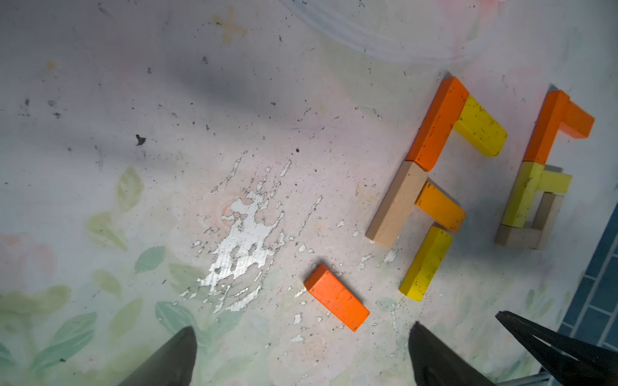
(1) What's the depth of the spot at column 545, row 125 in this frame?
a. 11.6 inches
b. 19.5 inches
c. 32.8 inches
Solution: a.
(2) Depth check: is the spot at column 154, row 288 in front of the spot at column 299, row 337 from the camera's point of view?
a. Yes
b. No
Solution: a.
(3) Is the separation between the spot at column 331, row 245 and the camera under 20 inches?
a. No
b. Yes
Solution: b.
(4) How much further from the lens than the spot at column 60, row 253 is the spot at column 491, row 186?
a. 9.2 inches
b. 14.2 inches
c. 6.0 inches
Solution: c.
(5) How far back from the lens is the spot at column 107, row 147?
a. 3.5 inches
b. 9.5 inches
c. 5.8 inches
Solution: c.
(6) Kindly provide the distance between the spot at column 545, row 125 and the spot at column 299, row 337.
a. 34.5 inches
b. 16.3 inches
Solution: b.
